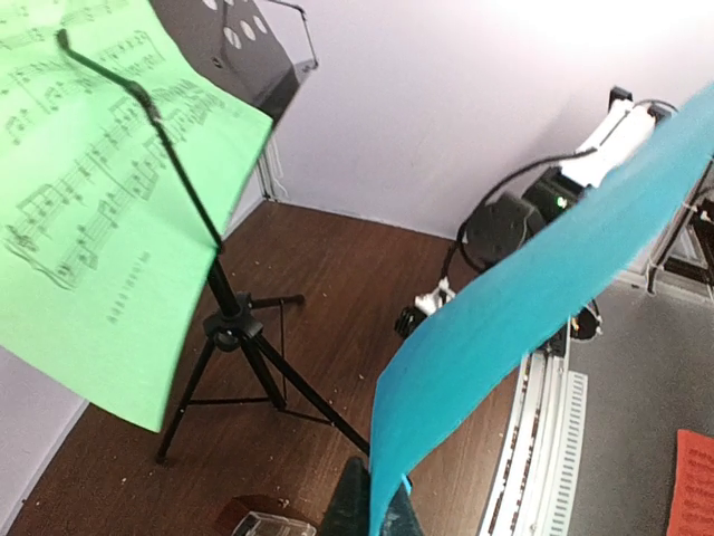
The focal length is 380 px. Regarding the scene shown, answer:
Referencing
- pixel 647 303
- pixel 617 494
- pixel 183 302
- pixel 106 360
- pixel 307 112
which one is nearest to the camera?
pixel 106 360

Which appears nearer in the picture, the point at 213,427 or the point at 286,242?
the point at 213,427

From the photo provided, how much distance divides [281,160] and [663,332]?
1.006 m

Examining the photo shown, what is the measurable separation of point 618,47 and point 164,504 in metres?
1.051

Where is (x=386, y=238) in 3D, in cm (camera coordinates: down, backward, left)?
(-9.3, -84.5, -4.5)

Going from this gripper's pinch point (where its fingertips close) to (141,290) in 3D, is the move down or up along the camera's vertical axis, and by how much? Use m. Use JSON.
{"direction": "up", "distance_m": 0.050}

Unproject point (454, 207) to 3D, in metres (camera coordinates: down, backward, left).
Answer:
(-0.167, -0.843, -0.203)

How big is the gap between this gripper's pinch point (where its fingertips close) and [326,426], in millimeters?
492

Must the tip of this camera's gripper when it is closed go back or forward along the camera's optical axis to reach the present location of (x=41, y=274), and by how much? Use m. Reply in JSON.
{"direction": "back", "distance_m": 0.020}

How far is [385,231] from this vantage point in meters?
0.861

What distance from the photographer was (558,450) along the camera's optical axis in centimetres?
48.8

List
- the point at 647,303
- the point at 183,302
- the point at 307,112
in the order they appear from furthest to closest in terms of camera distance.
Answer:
the point at 307,112, the point at 647,303, the point at 183,302

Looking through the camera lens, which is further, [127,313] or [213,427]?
[213,427]

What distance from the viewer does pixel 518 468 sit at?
0.477 m

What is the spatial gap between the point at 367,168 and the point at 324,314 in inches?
14.84

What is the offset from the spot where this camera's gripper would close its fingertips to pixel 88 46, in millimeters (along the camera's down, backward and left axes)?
(-168, -32, 138)

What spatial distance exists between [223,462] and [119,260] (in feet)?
1.705

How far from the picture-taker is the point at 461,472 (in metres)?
0.485

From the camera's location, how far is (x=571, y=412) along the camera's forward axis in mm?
529

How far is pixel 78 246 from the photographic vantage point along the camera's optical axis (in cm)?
8.6

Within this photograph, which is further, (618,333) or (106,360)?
(618,333)

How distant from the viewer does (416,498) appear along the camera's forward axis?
463 mm

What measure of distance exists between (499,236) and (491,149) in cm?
46.9

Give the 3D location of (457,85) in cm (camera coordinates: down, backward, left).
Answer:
(-37.4, -64.7, -17.6)

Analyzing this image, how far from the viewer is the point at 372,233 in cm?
85.9

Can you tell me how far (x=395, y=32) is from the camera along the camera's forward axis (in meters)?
0.614

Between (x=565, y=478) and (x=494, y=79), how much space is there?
2.261 ft
